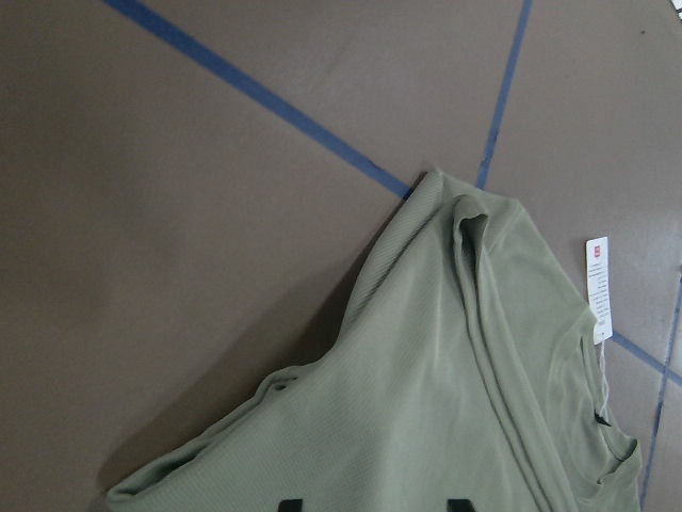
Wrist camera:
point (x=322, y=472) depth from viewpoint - 23.8 cm
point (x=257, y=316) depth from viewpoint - 23.4 cm
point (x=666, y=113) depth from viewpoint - 46.9 cm
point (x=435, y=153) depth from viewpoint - 29.3 cm
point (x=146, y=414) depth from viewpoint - 20.6 cm
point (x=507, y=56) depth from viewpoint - 33.2 cm
